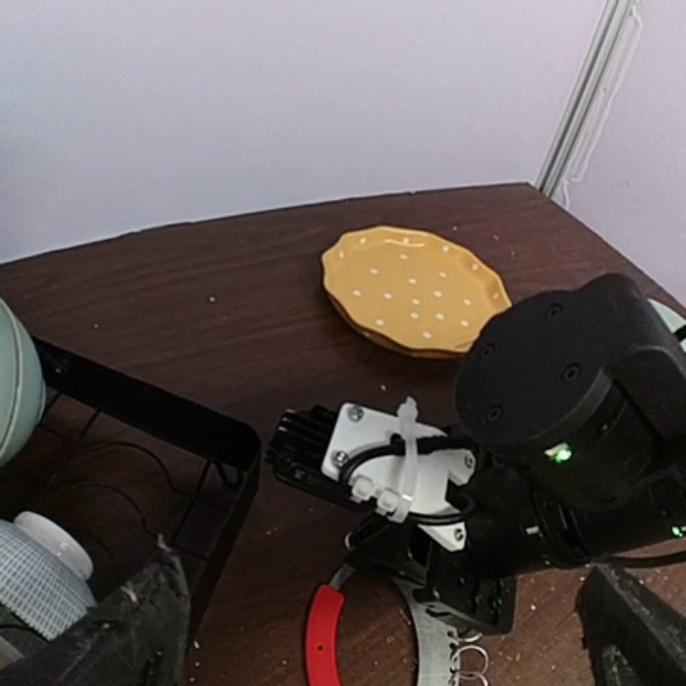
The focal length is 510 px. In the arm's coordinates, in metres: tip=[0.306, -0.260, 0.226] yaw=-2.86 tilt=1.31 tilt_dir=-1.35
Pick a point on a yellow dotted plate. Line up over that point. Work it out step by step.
Yellow dotted plate: at (407, 287)
Going straight down, the gripper lands: below the image
Gap right in the image ≈ 0.065 m
Gap up in the image ≈ 0.393 m
Image right, in the arm's axes = (cos(yaw), sin(yaw)) = (cos(-2.86), sin(-2.86)) = (-0.961, -0.278)
Image up, in the arm's axes = (-sin(yaw), cos(yaw)) = (0.278, -0.961)
Move = gap right × image right + gap up × image up = 0.065 × (-0.961, -0.278) + 0.393 × (0.278, -0.961) = (0.047, -0.396) m
New position = tip + move = (0.306, -0.260) + (0.047, -0.396) = (0.353, -0.656) m
Length of the move = √(0.047² + (-0.396)²) = 0.399 m
Lined up before the move (within 0.02 m)? 0.399 ≥ 0.02, so no
